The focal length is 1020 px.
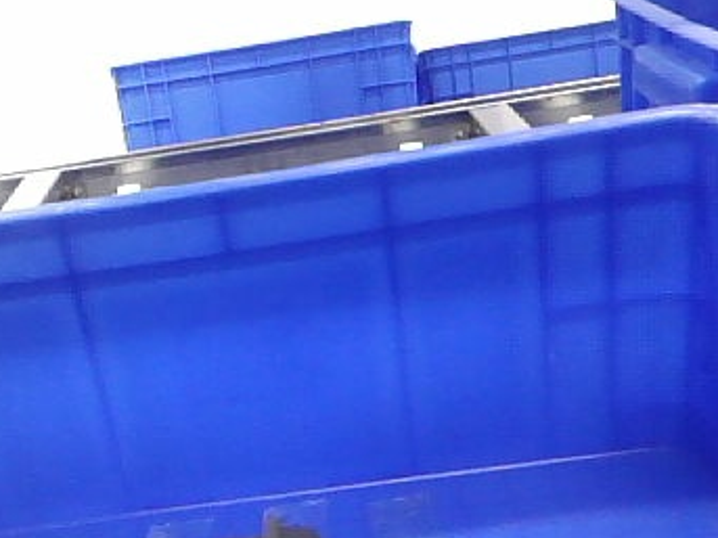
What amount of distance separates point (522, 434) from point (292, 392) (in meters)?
0.11

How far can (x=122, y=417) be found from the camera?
17.80 inches

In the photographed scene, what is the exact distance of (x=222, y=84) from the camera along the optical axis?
4.390 feet

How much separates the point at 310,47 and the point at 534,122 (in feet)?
1.33

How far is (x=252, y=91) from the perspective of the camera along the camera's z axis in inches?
52.87

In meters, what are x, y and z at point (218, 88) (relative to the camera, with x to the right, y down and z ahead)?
(-0.183, -0.234, 1.339)

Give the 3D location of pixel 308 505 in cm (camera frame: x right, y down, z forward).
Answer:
(-2.3, 10.8, 46.3)

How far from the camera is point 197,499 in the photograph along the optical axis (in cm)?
46.8

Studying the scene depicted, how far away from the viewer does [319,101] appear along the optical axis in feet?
4.44

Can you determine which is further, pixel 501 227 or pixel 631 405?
pixel 631 405

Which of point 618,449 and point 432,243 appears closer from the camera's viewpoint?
point 432,243

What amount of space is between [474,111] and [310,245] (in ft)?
2.07

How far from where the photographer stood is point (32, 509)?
0.46 meters

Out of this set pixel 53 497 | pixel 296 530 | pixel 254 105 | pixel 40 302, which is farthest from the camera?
pixel 254 105

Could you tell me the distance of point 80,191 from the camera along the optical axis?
1031mm

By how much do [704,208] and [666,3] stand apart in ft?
1.09

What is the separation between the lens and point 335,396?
17.96 inches

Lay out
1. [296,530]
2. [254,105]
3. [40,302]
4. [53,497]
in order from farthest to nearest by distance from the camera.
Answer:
[254,105]
[53,497]
[40,302]
[296,530]

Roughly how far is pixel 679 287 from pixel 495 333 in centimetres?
7.8

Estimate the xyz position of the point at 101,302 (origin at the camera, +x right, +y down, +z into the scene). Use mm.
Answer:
(-111, 14, 433)

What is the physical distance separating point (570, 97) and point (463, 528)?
68.6cm

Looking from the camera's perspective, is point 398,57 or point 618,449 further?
point 398,57

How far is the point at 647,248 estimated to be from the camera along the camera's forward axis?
0.45 m
